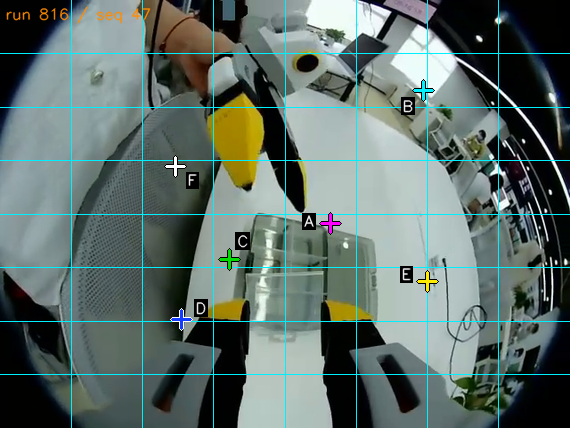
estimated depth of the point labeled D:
22 centimetres
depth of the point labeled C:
28 centimetres
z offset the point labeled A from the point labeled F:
12 centimetres
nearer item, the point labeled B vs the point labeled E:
the point labeled E
